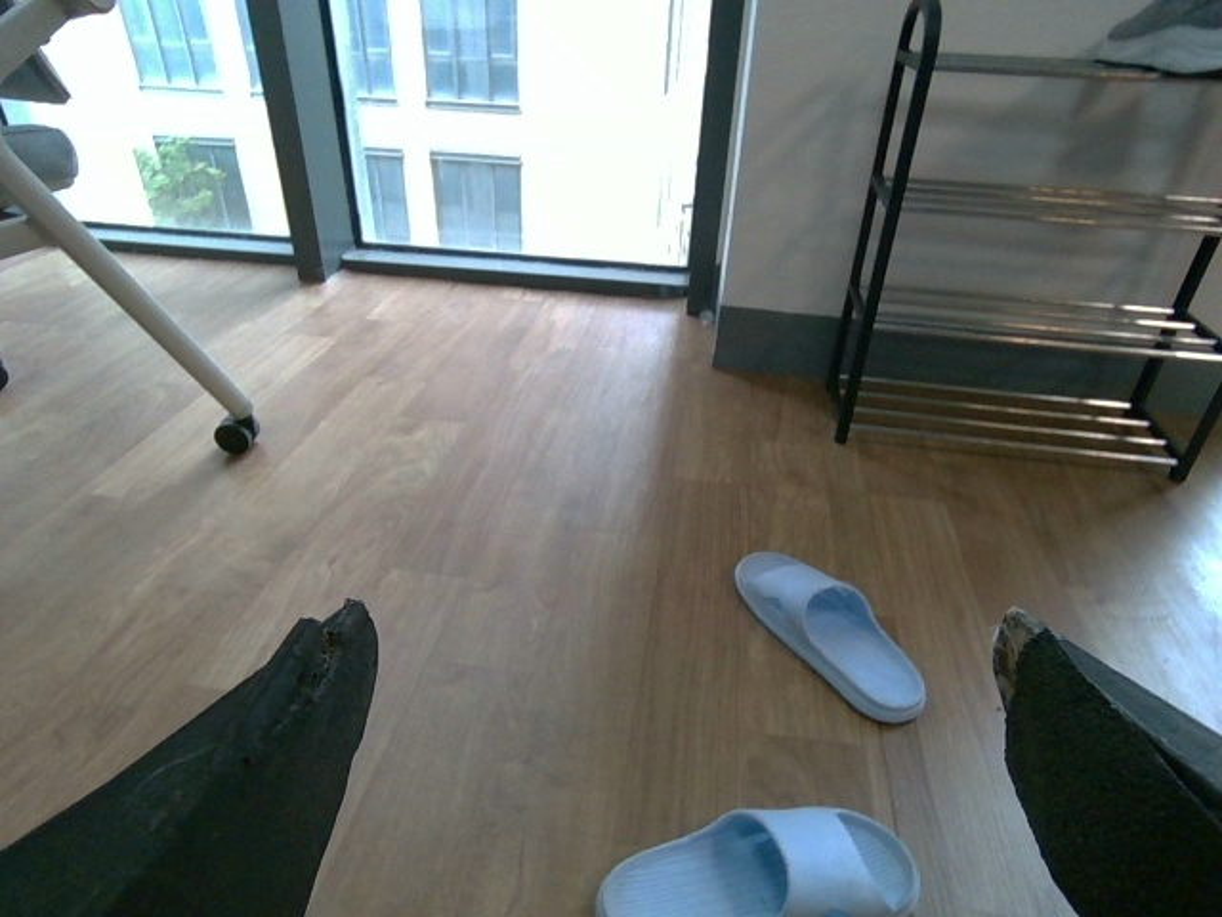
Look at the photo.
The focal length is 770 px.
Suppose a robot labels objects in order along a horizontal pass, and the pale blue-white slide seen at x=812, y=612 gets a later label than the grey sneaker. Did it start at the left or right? right
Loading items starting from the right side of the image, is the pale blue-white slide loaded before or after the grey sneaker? after
